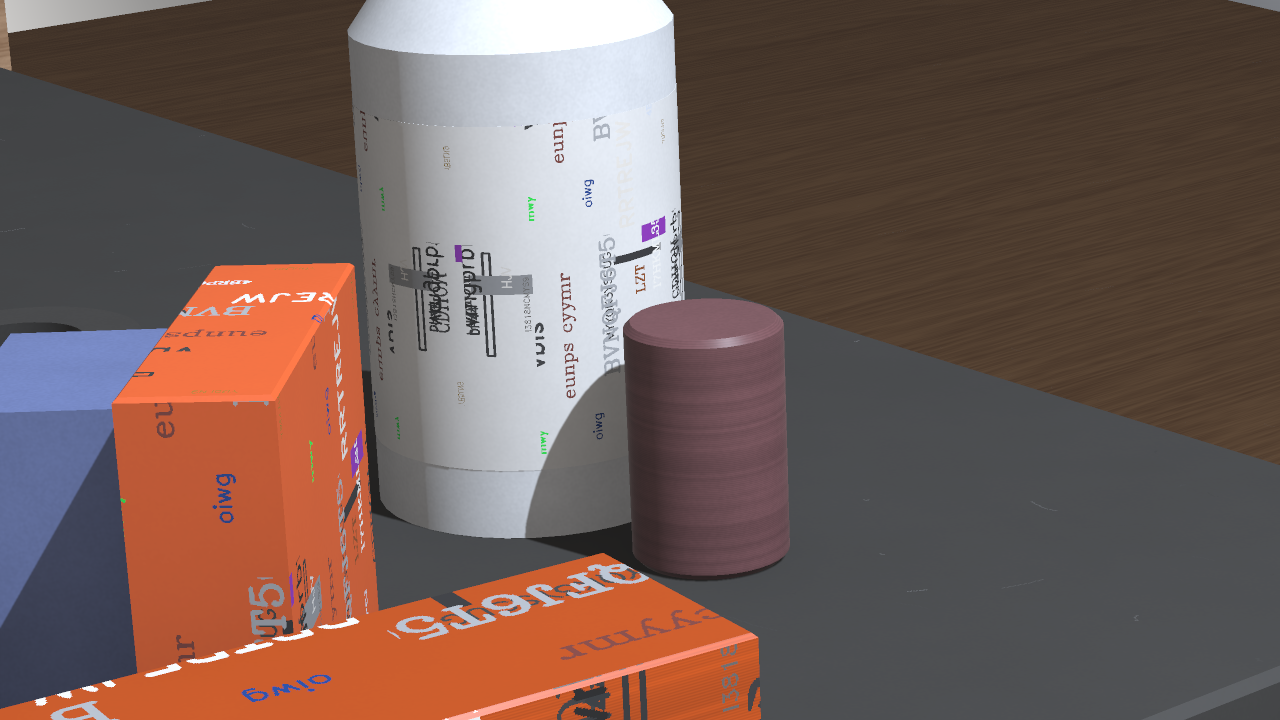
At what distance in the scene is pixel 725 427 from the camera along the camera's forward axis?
60.1 centimetres

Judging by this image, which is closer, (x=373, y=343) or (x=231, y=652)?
(x=231, y=652)

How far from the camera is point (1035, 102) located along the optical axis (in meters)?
4.608

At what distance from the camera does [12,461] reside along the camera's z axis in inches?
21.47

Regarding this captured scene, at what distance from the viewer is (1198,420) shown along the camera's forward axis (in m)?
3.139

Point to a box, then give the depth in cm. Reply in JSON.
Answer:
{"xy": [247, 465], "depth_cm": 49.2}

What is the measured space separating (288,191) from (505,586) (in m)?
0.454

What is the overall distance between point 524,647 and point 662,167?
0.587 ft

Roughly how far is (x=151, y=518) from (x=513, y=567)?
0.454 feet

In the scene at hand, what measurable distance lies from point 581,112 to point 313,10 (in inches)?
198.85

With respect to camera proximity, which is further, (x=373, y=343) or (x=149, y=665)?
(x=373, y=343)

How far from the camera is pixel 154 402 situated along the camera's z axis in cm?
49.0

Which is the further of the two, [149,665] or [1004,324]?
[1004,324]

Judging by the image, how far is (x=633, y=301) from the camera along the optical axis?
633 mm

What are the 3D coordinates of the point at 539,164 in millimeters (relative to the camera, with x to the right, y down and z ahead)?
(-20, -40, 615)

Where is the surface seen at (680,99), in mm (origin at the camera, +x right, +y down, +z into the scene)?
(63, -405, 4731)

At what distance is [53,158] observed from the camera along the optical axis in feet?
3.276

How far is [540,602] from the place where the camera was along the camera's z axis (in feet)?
1.630
